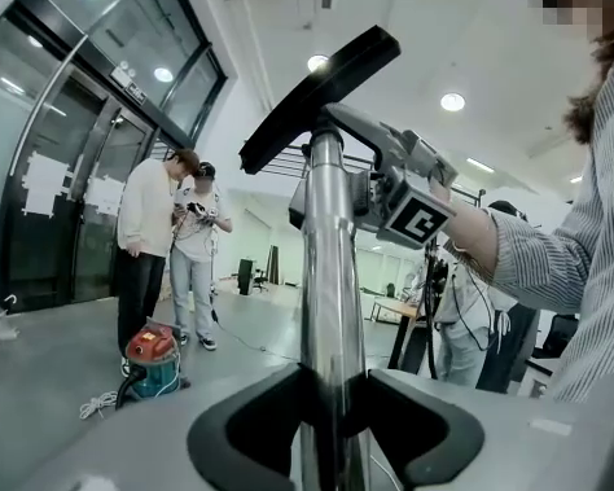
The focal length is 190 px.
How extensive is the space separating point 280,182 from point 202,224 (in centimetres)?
308.5

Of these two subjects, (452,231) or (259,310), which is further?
(259,310)

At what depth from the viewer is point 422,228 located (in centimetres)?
18.1

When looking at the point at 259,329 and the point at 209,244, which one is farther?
the point at 259,329

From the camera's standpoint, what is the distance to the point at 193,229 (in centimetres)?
166.0

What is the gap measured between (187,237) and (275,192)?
10.045ft

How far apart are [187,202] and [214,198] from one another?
25.2 cm

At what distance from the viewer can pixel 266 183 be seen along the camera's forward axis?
452.0 cm

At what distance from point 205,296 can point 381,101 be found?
5113 millimetres

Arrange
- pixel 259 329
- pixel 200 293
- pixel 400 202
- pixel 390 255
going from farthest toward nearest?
pixel 390 255 → pixel 259 329 → pixel 200 293 → pixel 400 202

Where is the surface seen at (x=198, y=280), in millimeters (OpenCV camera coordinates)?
(-1007, 303, 1705)

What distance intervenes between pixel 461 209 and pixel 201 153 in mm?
4146

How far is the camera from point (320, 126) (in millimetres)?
195

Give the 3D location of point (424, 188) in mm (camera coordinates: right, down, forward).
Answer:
(110, -57, 166)

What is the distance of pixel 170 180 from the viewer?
4.674ft

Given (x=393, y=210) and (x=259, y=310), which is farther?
(x=259, y=310)

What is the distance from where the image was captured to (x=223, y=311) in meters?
3.01

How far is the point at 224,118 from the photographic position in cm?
365.0

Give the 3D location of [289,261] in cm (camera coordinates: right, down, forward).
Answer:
(-57.5, 50.0, 638.3)

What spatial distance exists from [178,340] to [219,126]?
3.99 m

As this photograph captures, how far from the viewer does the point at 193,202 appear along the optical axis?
5.246ft

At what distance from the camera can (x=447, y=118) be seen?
11.639 feet

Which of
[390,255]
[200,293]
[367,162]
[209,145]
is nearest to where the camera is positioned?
[200,293]
